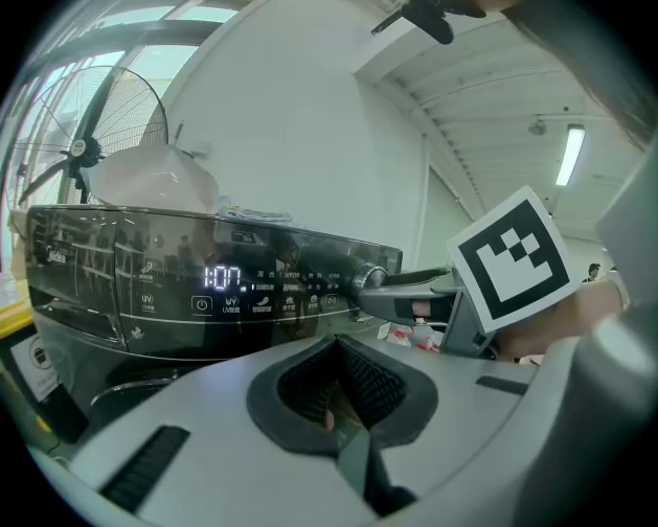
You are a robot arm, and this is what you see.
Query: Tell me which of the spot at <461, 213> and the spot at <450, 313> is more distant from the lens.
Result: The spot at <461, 213>
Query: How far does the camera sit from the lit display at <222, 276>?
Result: 12.0 cm
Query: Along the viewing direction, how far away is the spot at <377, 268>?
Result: 20.6 cm
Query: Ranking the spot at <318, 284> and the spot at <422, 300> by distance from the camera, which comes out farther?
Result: The spot at <318, 284>
